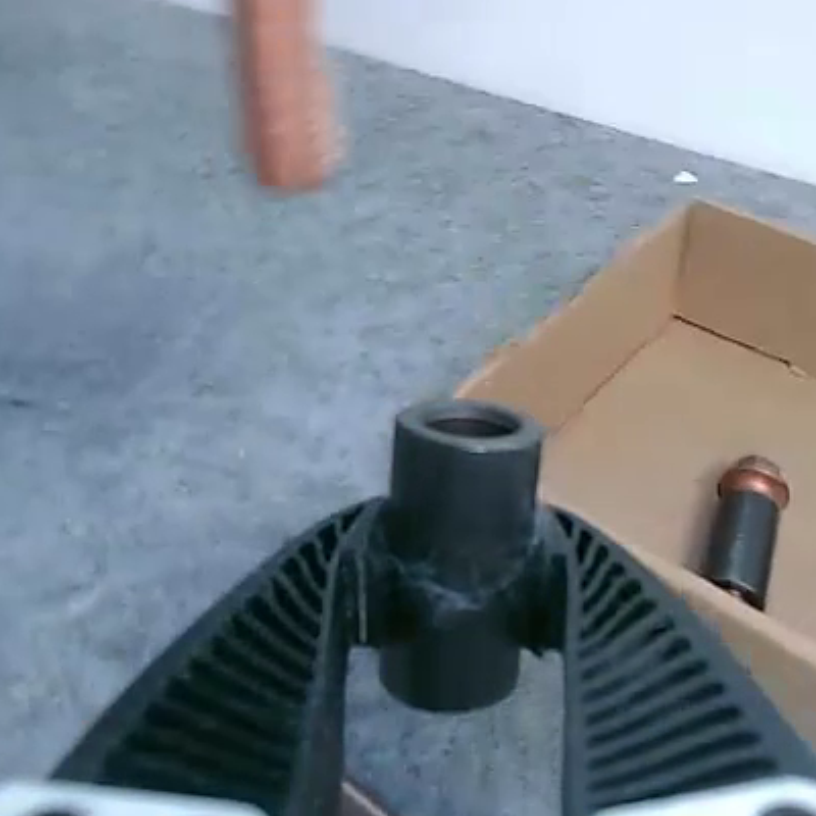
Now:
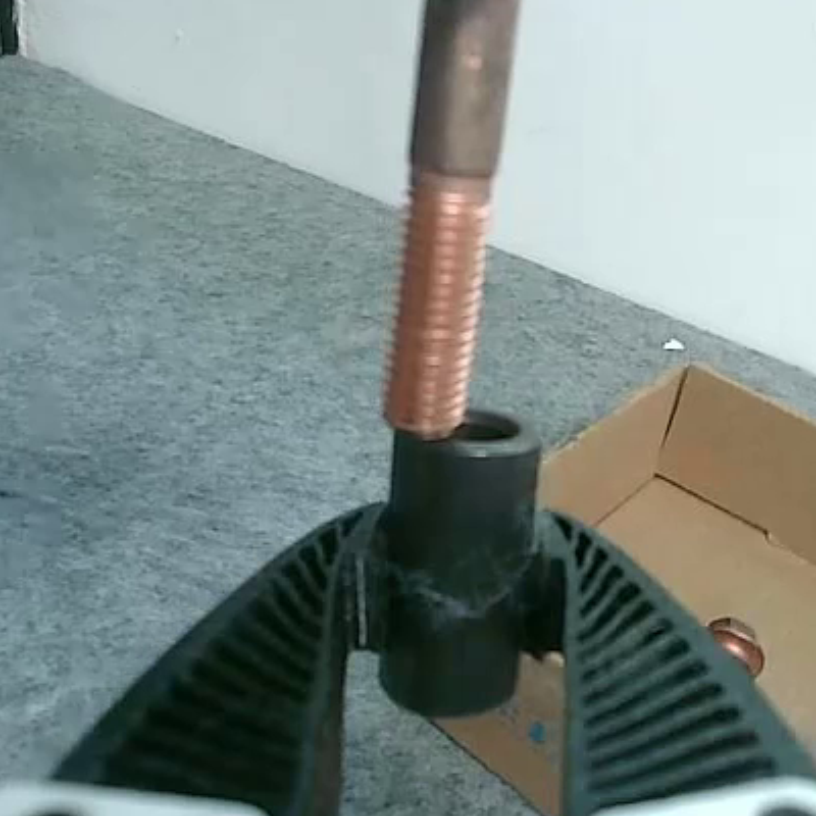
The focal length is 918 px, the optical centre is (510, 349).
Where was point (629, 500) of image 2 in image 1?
[644, 347]
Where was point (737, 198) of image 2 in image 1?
[743, 11]
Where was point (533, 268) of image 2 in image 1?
[533, 111]
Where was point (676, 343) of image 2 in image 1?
[686, 175]
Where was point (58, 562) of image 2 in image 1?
[83, 466]
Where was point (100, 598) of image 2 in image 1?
[130, 497]
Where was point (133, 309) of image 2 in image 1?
[129, 202]
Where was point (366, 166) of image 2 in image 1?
[349, 20]
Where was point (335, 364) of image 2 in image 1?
[341, 240]
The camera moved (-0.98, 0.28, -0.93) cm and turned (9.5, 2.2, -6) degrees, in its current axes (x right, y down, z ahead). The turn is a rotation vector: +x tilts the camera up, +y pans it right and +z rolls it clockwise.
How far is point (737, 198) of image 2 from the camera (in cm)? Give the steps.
Same point in image 1: (743, 11)
Lens distortion: small
Corrected for the turn = (743, 11) rotated by (-9.5, -2.2, 6) degrees = (721, 200)
Shift in x = 721 - 737 = -16 px
Pixels from centre = 721 - 510 = 211 px
Depth = (focal length × move right - pixels from centre × move ahead) / shift = (918 × (-0.98) - 211 × (-0.93)) / (-16) = (-899.64 - (-196.23)) / (-16) = -703.41 / (-16) = 44.0 cm
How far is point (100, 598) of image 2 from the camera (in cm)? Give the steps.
Same point in image 1: (130, 497)
Lens distortion: small
Corrected for the turn = (130, 497) rotated by (-9.5, -2.2, 6) degrees = (50, 617)
Shift in x = 50 - 100 = -50 px
Pixels from centre = 50 - 510 = -460 px
Depth = (focal length × move right - pixels from centre × move ahead) / shift = (918 × (-0.98) - (-460) × (-0.93)) / (-50) = (-899.64 - 427.8) / (-50) = -1327.44 / (-50) = 26.5 cm
